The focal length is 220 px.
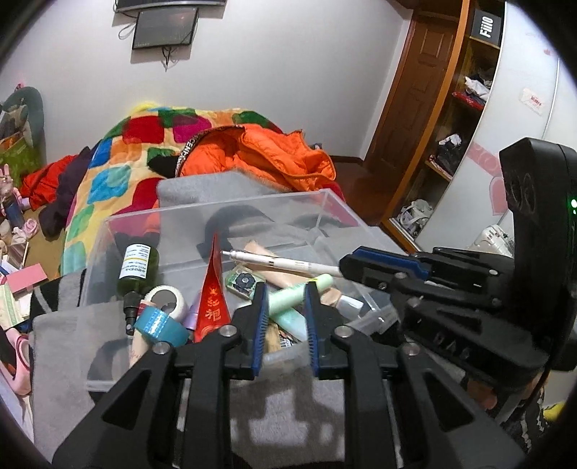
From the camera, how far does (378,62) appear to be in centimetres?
157.1

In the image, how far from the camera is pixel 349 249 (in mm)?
238

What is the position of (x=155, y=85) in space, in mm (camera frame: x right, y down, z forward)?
(-893, -990, 1036)

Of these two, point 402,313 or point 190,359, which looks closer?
point 190,359

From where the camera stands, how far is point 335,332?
3.00 inches

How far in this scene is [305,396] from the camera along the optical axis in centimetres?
14.4

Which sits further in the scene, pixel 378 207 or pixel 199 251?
pixel 378 207

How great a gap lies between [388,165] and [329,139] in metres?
0.661

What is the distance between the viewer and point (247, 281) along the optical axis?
0.210 meters

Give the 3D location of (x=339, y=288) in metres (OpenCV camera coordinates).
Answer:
(0.057, 0.062, 0.237)

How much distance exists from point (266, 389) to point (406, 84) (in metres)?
2.437

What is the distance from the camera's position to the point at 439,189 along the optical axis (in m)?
1.280

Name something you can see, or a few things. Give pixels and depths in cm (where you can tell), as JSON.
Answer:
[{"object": "mint tube", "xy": [296, 294], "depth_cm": 18.2}, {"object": "grey blanket", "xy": [61, 361]}]

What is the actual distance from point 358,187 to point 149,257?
2.030 metres

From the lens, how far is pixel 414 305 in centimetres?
8.6

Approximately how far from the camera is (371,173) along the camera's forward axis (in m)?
2.277

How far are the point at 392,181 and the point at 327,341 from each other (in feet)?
7.484

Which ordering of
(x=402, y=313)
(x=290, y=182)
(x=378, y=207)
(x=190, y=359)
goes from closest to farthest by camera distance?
(x=190, y=359) → (x=402, y=313) → (x=290, y=182) → (x=378, y=207)
